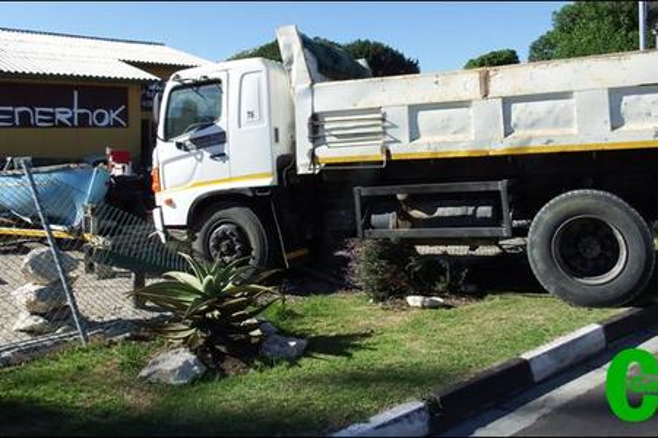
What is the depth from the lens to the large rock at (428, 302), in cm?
814.1
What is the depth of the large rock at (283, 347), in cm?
622.7
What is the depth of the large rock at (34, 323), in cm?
725.8
